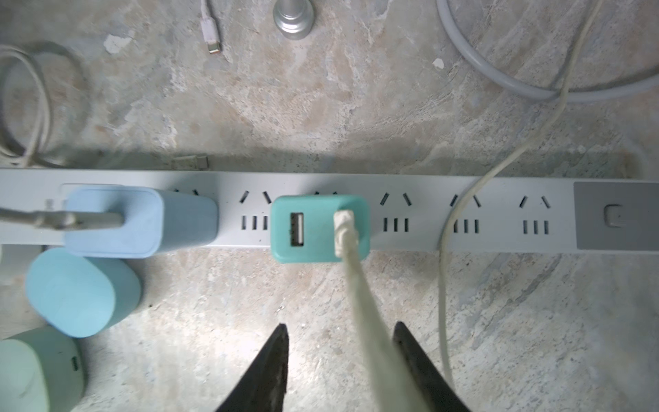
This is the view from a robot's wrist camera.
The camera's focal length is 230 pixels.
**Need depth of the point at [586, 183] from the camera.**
roughly 14.5 cm

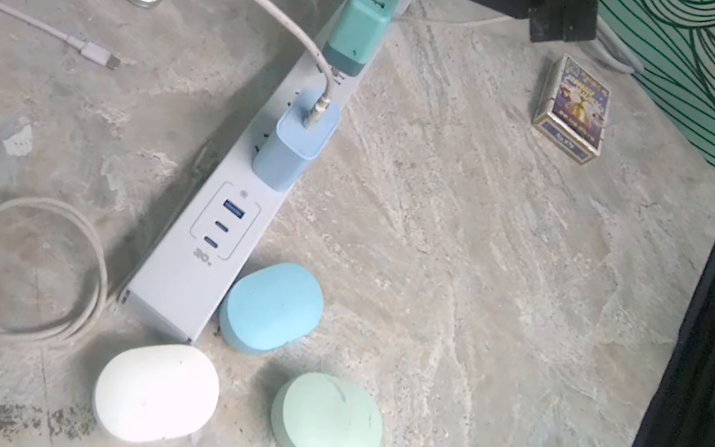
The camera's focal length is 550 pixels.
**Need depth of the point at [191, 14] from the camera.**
roughly 37.2 cm

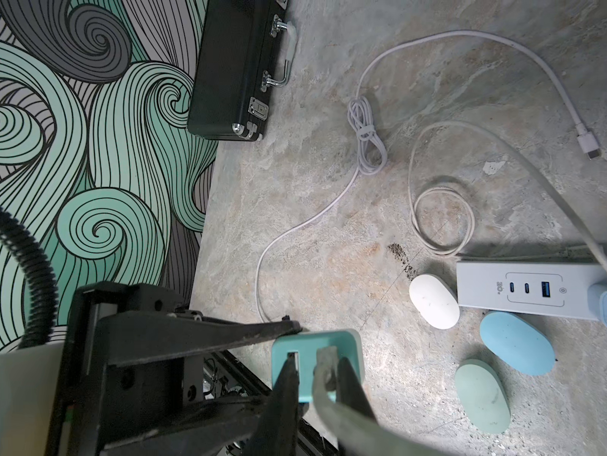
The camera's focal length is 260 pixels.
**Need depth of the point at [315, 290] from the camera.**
roughly 41.1 cm

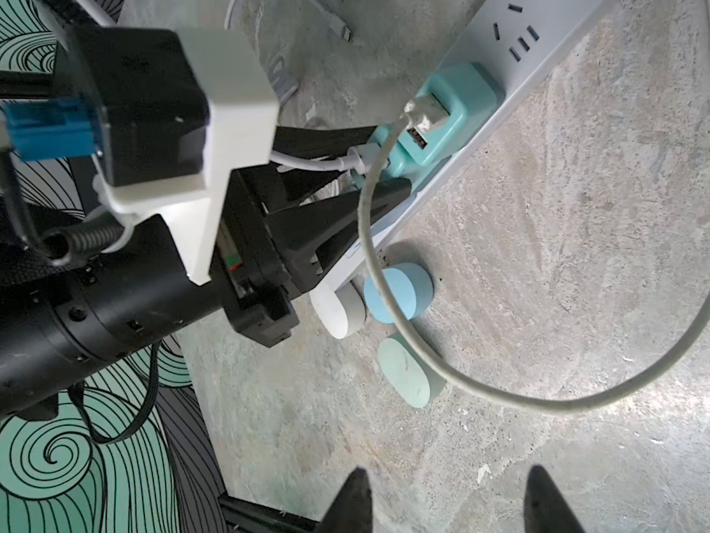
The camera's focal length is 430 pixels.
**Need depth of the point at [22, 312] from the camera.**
roughly 21.6 cm

